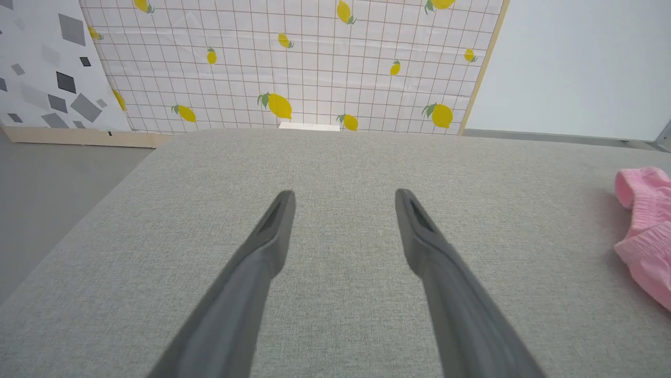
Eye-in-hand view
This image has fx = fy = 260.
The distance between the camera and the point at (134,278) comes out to 207 mm.
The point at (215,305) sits 62 mm from the camera.
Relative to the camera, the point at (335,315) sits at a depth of 186 mm.
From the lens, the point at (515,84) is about 971 mm away.
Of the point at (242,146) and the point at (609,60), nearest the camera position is the point at (242,146).
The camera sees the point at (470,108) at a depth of 855 mm.
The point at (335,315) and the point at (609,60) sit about 1388 mm from each other.
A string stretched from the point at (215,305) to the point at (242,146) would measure 333 mm.
